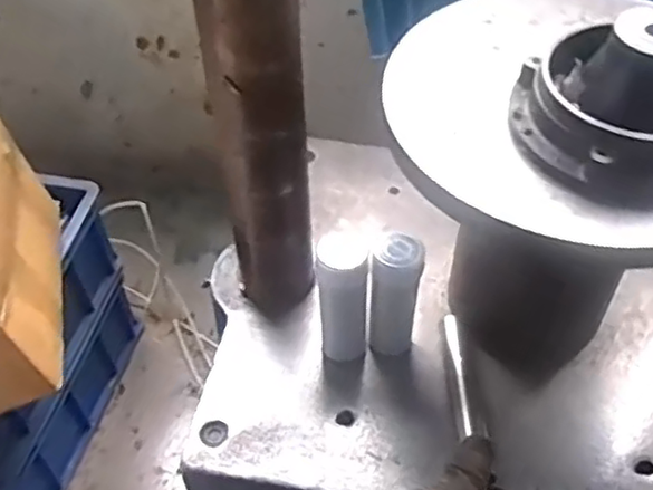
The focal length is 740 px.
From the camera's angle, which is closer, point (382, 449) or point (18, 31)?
point (382, 449)

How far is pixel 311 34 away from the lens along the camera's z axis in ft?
3.85

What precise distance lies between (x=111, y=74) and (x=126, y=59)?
4.5 cm

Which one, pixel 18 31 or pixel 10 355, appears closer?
pixel 10 355

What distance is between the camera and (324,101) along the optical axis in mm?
1237

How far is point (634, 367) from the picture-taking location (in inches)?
23.24

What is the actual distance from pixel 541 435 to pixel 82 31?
3.176 feet

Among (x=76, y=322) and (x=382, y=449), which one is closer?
(x=382, y=449)

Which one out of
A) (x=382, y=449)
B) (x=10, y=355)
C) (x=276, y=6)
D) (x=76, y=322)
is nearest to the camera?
(x=276, y=6)

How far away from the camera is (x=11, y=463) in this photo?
0.85m

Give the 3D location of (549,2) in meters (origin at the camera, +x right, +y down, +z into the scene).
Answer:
(0.168, -0.179, 0.563)

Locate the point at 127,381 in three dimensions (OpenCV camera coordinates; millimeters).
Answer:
(-290, 202, 1080)

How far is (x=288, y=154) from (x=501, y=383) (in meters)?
0.24

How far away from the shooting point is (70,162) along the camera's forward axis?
137.5 cm

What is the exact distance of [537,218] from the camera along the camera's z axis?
1.405 feet

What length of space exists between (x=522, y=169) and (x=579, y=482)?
0.796 ft

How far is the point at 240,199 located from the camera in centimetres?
54.9

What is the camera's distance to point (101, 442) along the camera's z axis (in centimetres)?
102.0

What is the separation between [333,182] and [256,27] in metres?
0.30

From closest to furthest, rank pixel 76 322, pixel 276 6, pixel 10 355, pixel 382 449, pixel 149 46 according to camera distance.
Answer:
pixel 276 6
pixel 382 449
pixel 10 355
pixel 76 322
pixel 149 46

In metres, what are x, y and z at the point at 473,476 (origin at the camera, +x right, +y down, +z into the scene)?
(0.094, 0.147, 0.456)

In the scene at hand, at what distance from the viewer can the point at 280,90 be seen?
1.596 ft

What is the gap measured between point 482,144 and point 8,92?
3.552ft
